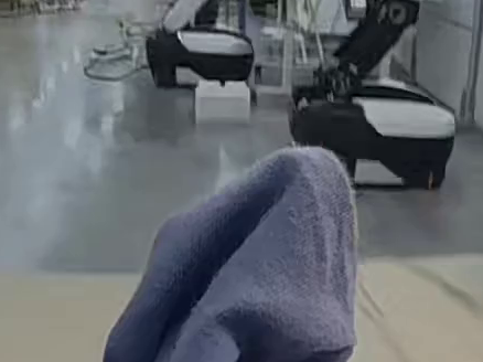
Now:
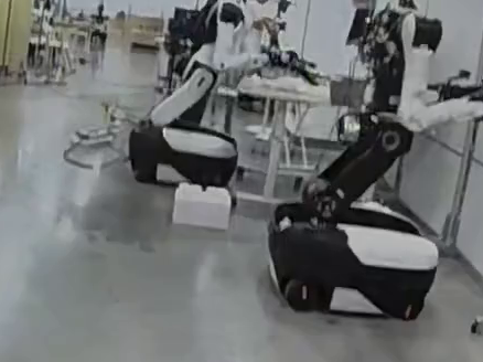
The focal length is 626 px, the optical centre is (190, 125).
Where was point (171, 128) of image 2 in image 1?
[185, 31]
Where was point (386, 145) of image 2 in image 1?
[393, 18]
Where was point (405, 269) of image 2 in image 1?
[422, 138]
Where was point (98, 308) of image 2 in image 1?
[130, 200]
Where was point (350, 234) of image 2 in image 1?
[365, 107]
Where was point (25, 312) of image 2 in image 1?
[61, 211]
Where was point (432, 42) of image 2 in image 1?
out of view
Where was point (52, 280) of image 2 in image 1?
[84, 181]
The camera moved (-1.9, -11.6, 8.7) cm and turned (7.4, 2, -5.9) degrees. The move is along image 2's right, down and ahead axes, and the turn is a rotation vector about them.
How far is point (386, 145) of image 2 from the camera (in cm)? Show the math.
In image 1: (393, 18)
Lens distortion: too large to triangulate
Depth by eye ≈ 242.6 cm
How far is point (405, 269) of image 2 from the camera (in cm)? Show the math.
In image 1: (422, 138)
Lens distortion: too large to triangulate
Depth by eye ≈ 231.3 cm
